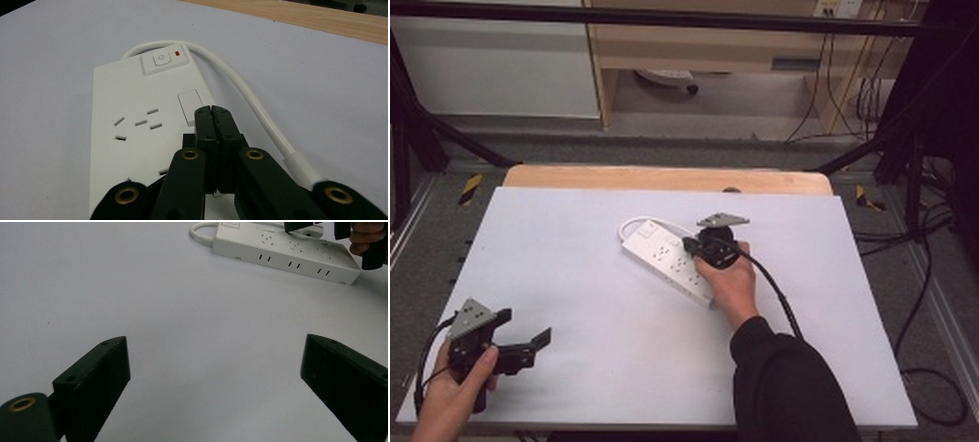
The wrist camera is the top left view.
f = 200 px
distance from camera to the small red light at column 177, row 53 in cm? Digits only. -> 16.7
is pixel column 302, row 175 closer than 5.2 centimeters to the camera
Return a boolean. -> False
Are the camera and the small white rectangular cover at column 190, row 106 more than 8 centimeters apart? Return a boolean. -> True
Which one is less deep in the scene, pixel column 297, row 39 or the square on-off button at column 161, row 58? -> square on-off button at column 161, row 58
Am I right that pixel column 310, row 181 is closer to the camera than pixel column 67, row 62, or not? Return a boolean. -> True
